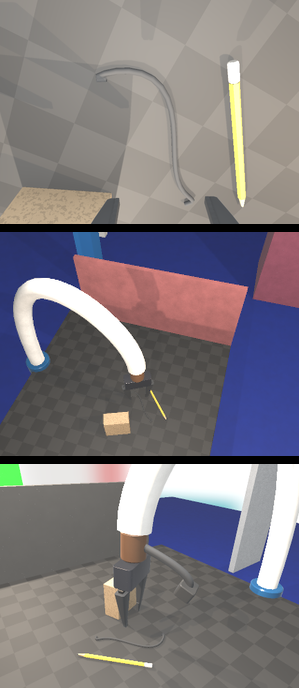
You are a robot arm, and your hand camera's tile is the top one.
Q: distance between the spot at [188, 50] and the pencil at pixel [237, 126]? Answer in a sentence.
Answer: The distance of the spot at [188, 50] from the pencil at pixel [237, 126] is about 0.067 metres.
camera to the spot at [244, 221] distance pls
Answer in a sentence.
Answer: The scene depth at the spot at [244, 221] is 0.206 metres.
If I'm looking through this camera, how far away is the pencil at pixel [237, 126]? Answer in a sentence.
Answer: The distance between the lens and the pencil at pixel [237, 126] is 0.148 metres.
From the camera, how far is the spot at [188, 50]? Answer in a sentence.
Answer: The camera sees the spot at [188, 50] at a depth of 0.131 metres.
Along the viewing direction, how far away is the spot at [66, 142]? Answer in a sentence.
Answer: The distance from the camera to the spot at [66, 142] comes out to 0.164 metres.
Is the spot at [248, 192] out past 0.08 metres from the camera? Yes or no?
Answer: Yes.
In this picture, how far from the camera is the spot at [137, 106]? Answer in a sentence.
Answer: From where the picture was taken, the spot at [137, 106] is about 0.149 metres away.
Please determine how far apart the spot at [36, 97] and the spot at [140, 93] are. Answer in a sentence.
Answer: A string stretched from the spot at [36, 97] to the spot at [140, 93] would measure 0.075 metres.
